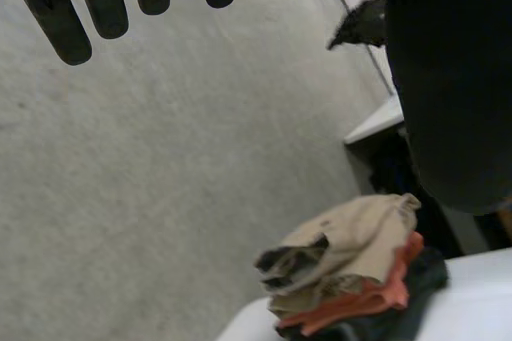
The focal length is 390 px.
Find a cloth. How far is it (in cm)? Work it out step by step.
Location: (351, 239)
Edges: (263, 253), (407, 236)
Span in pixels = √((407 − 263)² + (253 − 236)²) = 145 px
True span ≈ 21.6 cm
Depth = focal length × true span / span in pixels = 390 × 21.6 / 145 = 58.1 cm
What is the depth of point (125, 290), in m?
0.727
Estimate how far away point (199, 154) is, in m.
1.015
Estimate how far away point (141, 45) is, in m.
1.008
